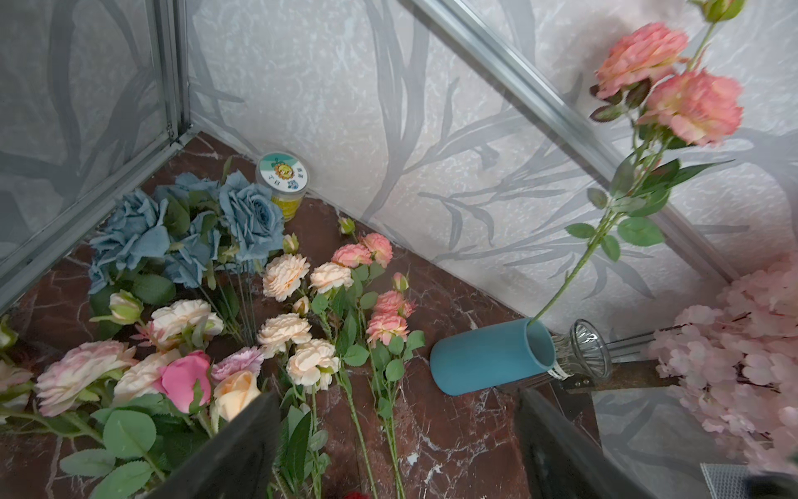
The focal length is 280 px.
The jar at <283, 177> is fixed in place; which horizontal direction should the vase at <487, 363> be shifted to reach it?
left
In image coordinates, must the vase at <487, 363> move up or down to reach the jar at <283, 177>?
up
